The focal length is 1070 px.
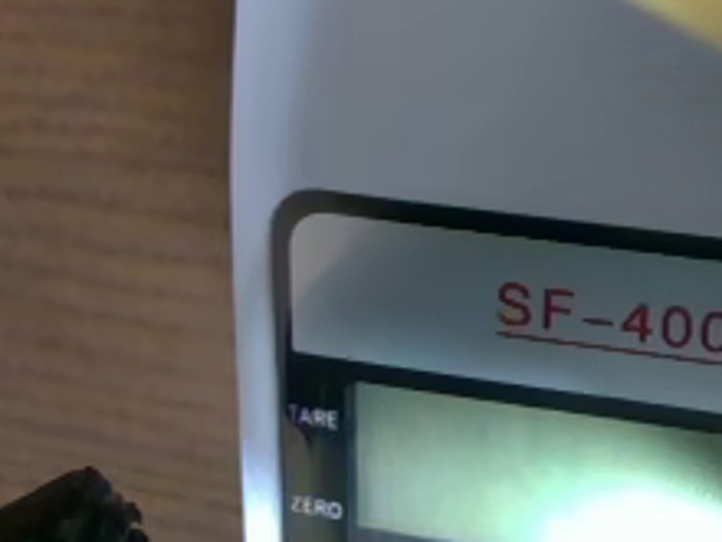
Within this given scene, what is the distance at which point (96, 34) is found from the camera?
0.452ft

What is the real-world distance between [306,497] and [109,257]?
4.4cm

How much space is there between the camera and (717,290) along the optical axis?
0.09 metres

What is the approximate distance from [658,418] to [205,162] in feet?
0.21

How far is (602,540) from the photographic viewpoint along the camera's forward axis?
0.347 feet

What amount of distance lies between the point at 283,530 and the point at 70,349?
44 mm

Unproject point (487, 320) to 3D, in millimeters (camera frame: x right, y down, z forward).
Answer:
(12, 5, 103)

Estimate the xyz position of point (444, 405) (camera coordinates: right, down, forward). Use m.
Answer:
(0.009, 0.013, 0.108)

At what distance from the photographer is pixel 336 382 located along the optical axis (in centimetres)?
11.2

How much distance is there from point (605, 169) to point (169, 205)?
0.06 m

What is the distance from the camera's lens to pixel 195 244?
5.45 inches

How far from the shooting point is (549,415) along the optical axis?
0.10m

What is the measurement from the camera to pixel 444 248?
102mm

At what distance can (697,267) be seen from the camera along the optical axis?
92mm

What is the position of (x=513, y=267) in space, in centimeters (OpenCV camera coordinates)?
(1.4, 0.0, 10.0)

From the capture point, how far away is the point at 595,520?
4.14 inches

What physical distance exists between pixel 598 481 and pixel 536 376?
0.040 ft
